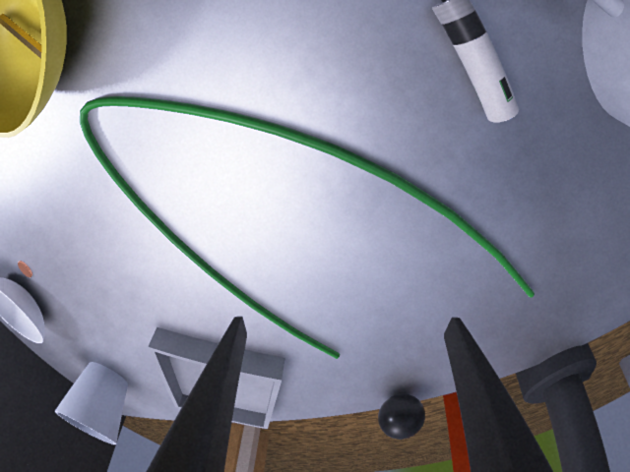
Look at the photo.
camera range to the ball at pixel column 402, row 416 (cm)	22.8
camera range to the tray at pixel column 199, row 353 (cm)	21.4
camera range to the bowl at pixel column 28, row 64 (cm)	9.5
camera range to the battery at pixel column 477, row 58 (cm)	8.6
camera range to the coin at pixel column 25, row 268 (cm)	19.9
camera range to the point at column 154, row 118 (cm)	12.1
